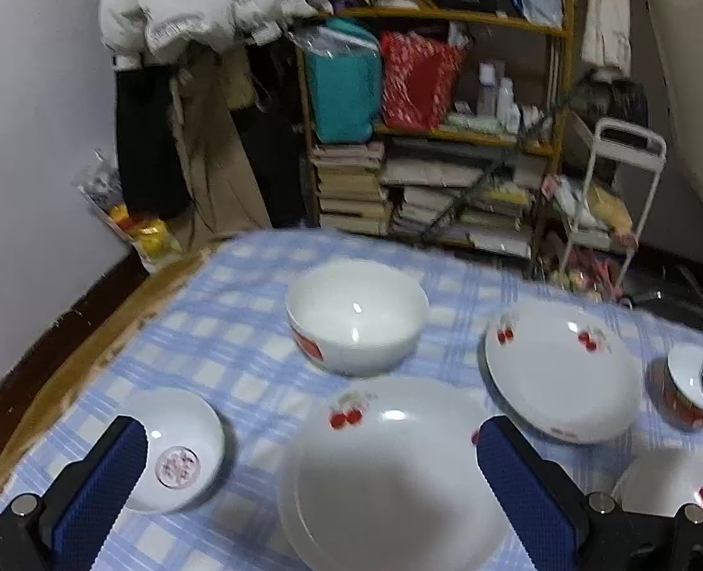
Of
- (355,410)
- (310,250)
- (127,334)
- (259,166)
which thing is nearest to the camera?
(355,410)

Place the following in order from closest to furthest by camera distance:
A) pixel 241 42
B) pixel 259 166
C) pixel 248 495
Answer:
pixel 248 495
pixel 241 42
pixel 259 166

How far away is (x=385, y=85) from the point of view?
2.954 ft

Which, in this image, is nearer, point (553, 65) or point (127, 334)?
point (127, 334)

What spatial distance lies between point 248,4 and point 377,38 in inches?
13.10

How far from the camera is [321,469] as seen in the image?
0.959 ft

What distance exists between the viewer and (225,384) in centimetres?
35.9

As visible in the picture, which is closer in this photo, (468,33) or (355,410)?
(355,410)

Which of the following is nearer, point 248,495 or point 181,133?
point 248,495

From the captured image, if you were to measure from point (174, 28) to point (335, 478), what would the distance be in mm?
727

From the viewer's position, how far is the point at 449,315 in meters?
0.434

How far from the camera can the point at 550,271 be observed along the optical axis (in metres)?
1.049

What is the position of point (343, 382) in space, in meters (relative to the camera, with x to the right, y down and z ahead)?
(-0.007, 0.092, 0.364)

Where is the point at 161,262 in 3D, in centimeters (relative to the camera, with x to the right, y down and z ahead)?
(-58.0, -7.8, 110.3)

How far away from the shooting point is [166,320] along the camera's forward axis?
44.4 cm

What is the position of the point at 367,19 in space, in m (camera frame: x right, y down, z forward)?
(0.057, -0.675, 0.829)

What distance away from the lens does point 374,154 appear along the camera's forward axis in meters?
1.005

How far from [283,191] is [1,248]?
0.846 meters

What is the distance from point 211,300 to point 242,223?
0.708m

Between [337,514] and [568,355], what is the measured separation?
0.973 ft

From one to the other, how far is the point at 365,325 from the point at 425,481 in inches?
7.10

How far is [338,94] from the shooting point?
88.3 cm

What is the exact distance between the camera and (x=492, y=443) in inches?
3.87
